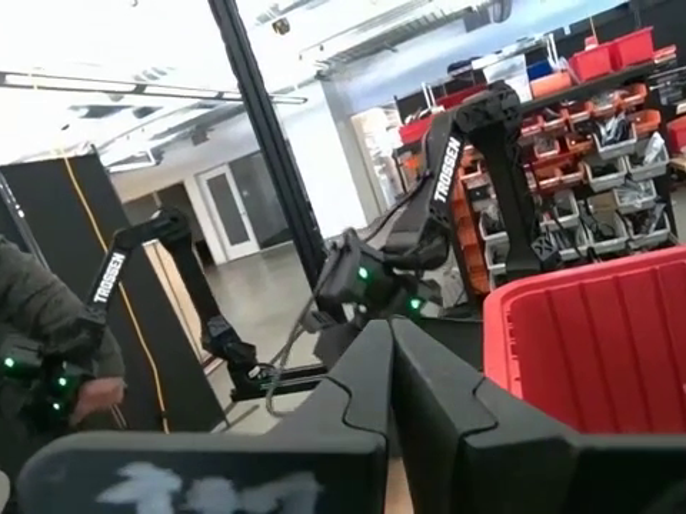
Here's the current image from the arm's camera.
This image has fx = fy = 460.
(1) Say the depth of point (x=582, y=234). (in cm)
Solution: 227.5 cm
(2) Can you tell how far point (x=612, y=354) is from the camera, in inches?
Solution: 18.1 in
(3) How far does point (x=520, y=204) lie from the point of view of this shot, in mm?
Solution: 694 mm
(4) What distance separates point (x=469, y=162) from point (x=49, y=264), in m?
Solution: 2.233 m
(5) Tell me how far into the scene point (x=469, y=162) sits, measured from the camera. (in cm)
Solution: 262.2 cm
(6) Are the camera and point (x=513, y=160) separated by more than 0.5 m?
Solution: Yes
